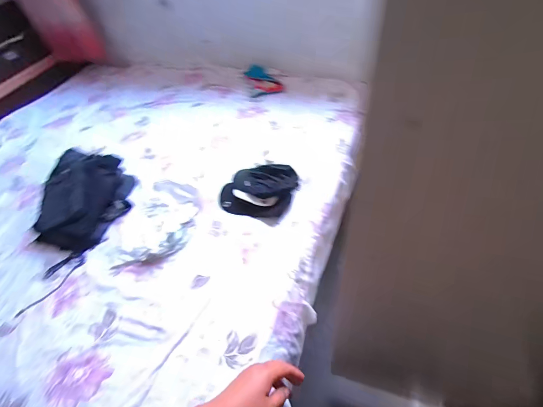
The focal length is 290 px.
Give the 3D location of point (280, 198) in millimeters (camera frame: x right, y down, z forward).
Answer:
(35, -21, 1074)

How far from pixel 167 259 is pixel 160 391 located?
37.9 cm

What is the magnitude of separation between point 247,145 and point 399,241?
31.10 inches

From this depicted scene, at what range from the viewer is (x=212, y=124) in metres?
1.496

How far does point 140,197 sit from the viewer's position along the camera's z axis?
1.190 meters

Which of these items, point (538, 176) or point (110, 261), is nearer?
point (538, 176)

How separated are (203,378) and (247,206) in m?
0.555

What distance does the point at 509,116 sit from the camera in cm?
67.9

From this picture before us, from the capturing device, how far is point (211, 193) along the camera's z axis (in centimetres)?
112.7

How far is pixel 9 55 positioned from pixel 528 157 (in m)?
2.875

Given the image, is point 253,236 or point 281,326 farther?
point 253,236

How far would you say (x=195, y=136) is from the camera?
1426mm

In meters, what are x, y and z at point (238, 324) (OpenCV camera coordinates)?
(-0.094, 0.346, 0.818)

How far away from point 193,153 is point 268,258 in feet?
2.232

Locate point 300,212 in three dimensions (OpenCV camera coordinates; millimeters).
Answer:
(106, 33, 1047)

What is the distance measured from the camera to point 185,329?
2.679ft

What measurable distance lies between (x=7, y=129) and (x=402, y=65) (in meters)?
1.978

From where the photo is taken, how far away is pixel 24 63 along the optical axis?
214.9cm

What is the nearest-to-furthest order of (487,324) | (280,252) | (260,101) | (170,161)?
(487,324)
(280,252)
(170,161)
(260,101)

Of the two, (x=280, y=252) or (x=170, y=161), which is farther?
(x=170, y=161)

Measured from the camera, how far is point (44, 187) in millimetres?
1182

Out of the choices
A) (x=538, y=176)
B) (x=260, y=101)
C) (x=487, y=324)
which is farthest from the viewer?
(x=260, y=101)

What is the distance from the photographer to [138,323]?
2.748 ft
